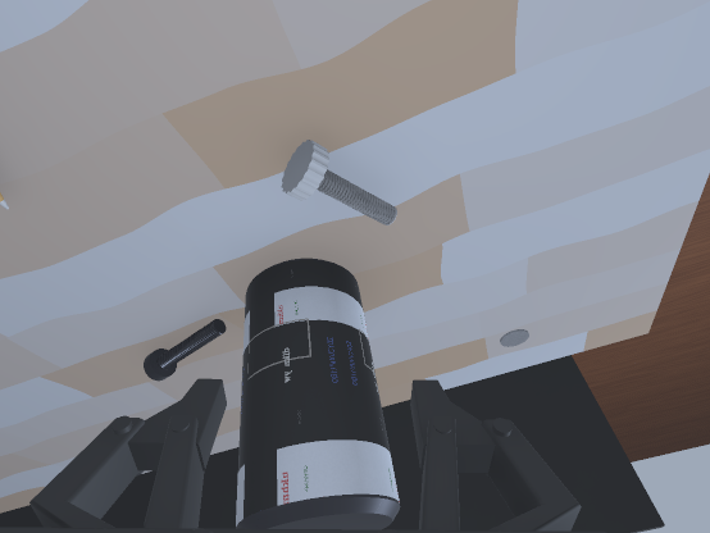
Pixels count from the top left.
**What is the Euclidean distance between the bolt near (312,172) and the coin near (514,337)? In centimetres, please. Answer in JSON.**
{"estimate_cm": 23.6}

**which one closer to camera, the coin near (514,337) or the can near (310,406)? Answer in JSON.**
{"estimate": "can"}

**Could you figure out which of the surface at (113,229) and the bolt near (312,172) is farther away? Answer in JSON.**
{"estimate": "surface at (113,229)"}

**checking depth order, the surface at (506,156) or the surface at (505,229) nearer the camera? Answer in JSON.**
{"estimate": "surface at (506,156)"}

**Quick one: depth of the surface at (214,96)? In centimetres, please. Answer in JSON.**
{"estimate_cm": 15.4}

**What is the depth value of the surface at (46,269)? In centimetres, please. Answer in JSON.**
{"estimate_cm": 20.8}

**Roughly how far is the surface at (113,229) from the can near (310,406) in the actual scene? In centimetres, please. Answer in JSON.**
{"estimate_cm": 12.3}

